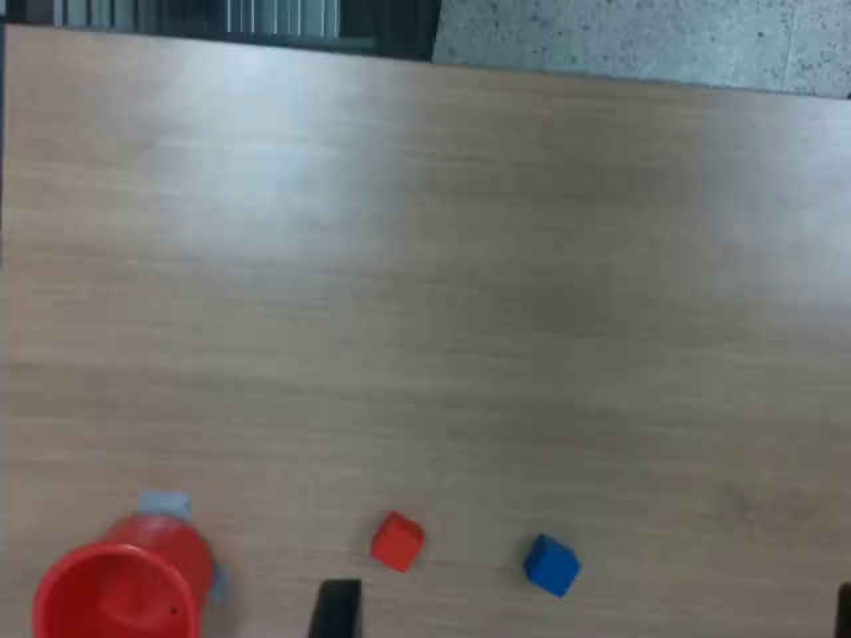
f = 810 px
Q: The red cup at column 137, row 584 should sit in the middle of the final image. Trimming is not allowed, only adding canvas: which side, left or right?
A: left
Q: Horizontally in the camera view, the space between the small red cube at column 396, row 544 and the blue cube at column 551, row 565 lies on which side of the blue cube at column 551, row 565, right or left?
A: left
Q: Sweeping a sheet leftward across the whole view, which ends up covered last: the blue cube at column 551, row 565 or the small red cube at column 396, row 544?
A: the small red cube
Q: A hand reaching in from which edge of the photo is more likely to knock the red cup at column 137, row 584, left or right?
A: left
